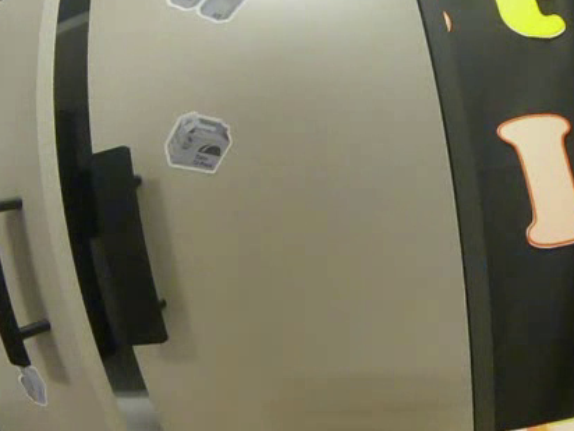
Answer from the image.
estimated depth of the spot at pixel [322, 345]: 28.1 centimeters.
the spot at pixel [283, 268] z distance from camera: 28.1 centimeters.
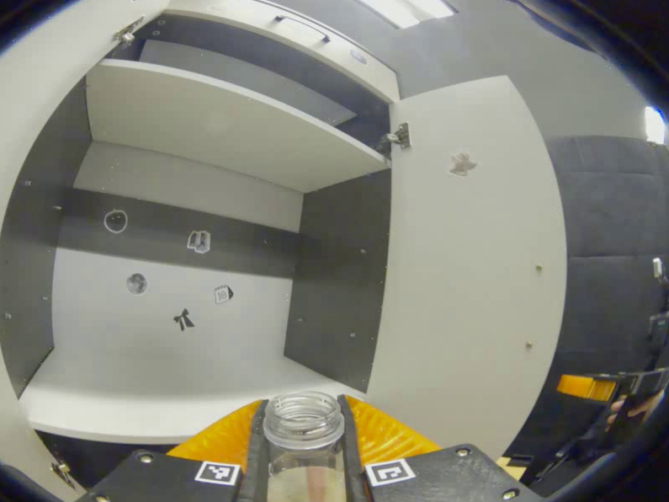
estimated depth of the white cabinet @ [160, 403]: 24.8 centimeters.
the spot at pixel [290, 122] z distance from camera: 36.6 centimeters.
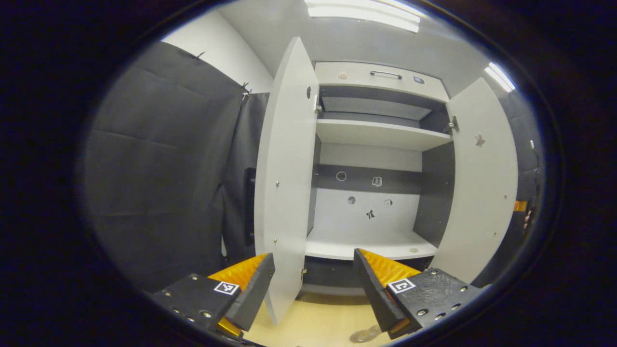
estimated depth of the white cabinet @ [381, 135]: 51.6 centimeters.
the spot at pixel [199, 181] z distance from camera: 79.1 centimeters.
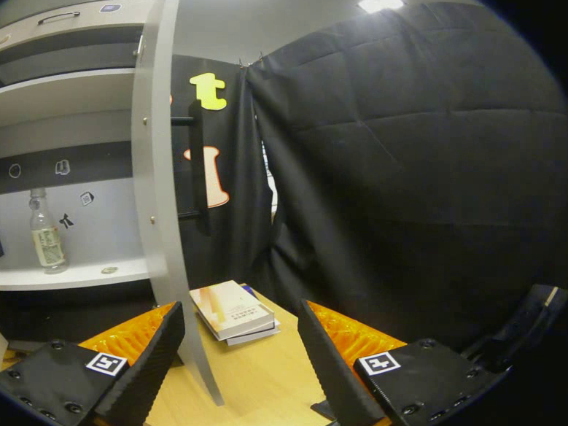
estimated depth of the spot at pixel [266, 252]: 114.9 centimeters.
the spot at pixel [337, 160] z distance from camera: 79.8 centimeters.
